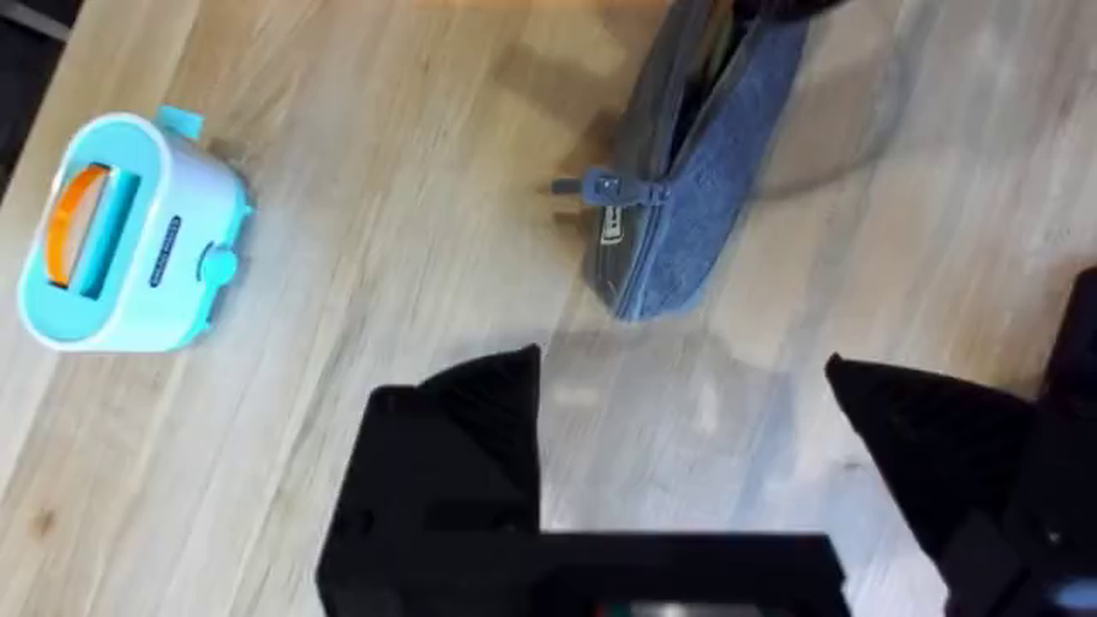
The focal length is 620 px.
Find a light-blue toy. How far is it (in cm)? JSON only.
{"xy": [120, 285], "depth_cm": 33.9}
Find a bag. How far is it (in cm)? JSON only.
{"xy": [669, 194], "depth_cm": 31.1}
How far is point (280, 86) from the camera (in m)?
0.438
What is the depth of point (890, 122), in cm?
39.9
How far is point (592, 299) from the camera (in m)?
0.407
